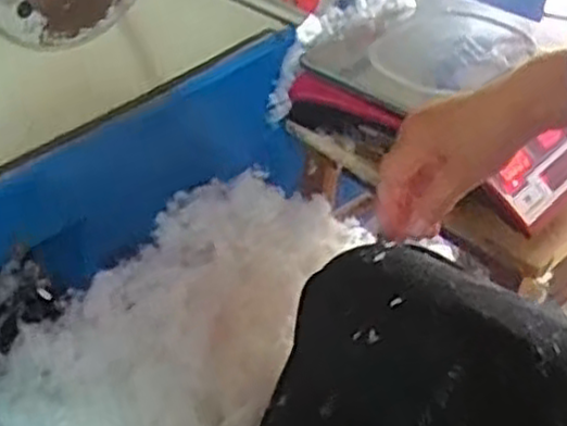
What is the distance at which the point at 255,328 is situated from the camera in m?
0.81

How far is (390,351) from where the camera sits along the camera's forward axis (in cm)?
58.1

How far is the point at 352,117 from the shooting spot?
89.4 centimetres

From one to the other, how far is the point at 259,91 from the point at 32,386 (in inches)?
14.85

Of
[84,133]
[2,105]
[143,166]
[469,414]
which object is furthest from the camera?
[143,166]

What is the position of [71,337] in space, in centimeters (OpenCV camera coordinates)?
(-19.2, 11.2, 75.0)

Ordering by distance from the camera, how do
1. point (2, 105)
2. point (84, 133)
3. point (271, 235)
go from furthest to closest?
1. point (271, 235)
2. point (84, 133)
3. point (2, 105)

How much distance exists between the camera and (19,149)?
2.305 feet

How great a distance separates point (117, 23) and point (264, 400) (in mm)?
383

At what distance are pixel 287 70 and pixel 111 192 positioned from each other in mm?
245

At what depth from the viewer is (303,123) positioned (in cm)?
95.0

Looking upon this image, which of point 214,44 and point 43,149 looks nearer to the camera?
point 43,149

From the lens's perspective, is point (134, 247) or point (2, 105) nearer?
point (2, 105)

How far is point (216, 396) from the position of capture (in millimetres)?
794

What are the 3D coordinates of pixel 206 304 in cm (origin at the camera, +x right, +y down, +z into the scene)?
(-7.5, 9.0, 81.1)

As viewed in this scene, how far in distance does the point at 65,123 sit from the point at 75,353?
20.9cm

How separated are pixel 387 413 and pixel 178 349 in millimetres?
267

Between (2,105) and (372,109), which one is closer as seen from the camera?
(2,105)

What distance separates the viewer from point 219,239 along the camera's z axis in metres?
0.85

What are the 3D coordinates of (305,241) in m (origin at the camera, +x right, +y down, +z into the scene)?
(0.026, 0.033, 0.936)

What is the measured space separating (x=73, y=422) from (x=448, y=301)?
0.37 m

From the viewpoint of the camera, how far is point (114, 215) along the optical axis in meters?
0.81

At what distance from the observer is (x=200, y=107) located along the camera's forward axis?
2.715 ft
